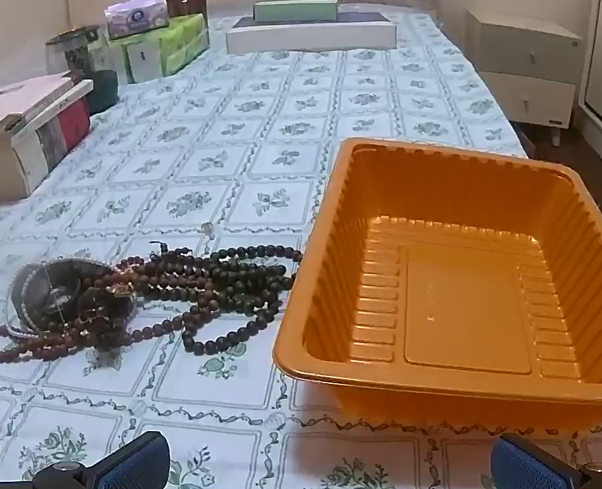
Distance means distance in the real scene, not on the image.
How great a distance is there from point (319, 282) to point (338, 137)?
36.3 centimetres

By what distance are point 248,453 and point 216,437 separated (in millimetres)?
22

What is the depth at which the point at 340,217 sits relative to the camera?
32.3cm

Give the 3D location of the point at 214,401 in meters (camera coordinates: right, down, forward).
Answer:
(-0.052, 0.091, 0.276)

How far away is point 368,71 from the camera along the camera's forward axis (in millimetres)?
823

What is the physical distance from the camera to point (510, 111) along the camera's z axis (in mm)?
1697

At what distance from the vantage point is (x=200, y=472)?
0.761 feet

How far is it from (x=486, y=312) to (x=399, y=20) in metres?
1.212

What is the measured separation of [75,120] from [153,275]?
1.458 feet

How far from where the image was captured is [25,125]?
54.3cm

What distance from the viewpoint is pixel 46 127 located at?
607 mm

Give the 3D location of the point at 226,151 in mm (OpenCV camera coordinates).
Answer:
(-89, -113, 579)

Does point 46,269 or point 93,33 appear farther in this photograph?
point 93,33

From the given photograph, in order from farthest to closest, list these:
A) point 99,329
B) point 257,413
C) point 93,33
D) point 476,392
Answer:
point 93,33, point 99,329, point 257,413, point 476,392

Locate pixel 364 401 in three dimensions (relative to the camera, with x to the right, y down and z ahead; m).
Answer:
(0.033, 0.080, 0.243)

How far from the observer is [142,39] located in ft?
2.911

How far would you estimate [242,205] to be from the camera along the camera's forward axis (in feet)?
1.536

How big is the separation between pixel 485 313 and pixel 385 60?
69.3 cm

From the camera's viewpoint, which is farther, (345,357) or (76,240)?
(76,240)

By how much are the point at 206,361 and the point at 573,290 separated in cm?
26.1

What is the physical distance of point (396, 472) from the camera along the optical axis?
0.741 ft

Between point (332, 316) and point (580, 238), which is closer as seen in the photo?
point (332, 316)

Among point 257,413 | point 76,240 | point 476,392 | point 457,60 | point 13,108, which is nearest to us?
point 476,392
